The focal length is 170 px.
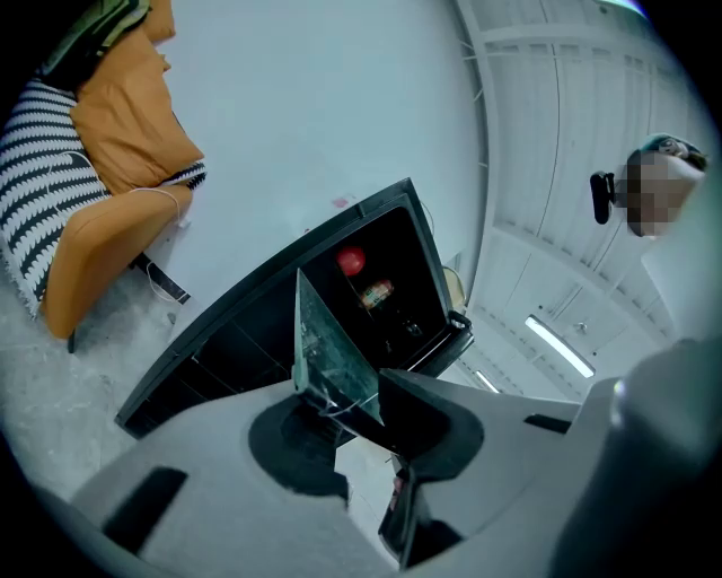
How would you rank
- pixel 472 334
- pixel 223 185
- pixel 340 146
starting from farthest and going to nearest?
1. pixel 340 146
2. pixel 223 185
3. pixel 472 334

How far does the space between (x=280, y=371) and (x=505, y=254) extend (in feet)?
8.91

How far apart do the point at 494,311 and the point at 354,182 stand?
11.033ft

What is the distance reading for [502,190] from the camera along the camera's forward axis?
4.624 feet

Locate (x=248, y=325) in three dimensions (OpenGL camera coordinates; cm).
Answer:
(-36.5, -12.3, -48.8)

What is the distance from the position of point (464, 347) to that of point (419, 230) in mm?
290

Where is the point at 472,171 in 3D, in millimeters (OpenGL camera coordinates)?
(1045, 1106, -1254)

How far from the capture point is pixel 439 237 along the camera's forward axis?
4.966ft

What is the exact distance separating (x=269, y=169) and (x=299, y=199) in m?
0.20

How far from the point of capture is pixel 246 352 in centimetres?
51.8

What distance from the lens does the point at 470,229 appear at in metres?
1.76

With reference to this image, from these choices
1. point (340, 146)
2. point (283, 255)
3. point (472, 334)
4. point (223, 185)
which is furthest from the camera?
point (340, 146)

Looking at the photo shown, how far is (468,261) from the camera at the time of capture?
2.24 meters

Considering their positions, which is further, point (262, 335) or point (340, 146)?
point (340, 146)

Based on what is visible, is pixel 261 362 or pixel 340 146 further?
pixel 340 146

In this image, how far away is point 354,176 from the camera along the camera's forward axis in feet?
2.69

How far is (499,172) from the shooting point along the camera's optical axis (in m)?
1.22

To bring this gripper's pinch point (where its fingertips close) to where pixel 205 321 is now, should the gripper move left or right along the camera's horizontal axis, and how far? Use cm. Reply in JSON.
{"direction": "left", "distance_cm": 23.9}

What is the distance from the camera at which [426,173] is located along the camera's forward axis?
103.6 centimetres

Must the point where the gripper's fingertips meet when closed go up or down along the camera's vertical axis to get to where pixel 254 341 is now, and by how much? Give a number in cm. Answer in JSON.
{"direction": "down", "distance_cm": 13.0}

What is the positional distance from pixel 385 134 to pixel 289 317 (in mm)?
1049

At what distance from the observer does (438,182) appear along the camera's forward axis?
1133 millimetres

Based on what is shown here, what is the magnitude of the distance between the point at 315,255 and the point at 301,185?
0.69 m

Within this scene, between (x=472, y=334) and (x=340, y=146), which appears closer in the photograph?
(x=472, y=334)

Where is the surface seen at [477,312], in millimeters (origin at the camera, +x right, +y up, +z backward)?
(2389, -498, -3088)

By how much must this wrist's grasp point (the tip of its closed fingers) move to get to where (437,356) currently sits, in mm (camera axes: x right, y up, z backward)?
(164, -102, -243)

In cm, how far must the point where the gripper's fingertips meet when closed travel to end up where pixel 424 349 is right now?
32.3
